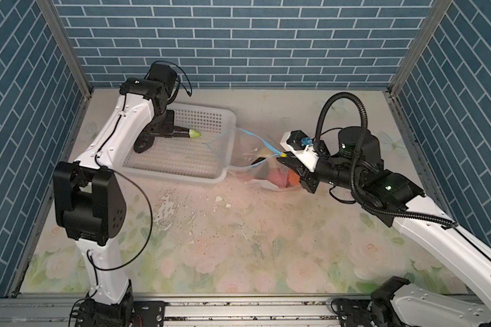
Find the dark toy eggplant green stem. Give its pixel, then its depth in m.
(177, 131), 1.060 m
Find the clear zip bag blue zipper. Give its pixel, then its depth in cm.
(246, 157), 98.5 cm
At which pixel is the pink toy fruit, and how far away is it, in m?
(280, 176), 0.793 m
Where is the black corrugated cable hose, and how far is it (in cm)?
(429, 218), 50.4 cm
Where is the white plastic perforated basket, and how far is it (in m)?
(195, 160), 0.545 m
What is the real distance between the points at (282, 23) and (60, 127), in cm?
81.5
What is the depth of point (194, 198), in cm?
95.2
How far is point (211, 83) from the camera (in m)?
1.263
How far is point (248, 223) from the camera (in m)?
0.902
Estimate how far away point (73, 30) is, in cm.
106.4
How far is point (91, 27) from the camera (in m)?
1.061
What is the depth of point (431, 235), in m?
0.490
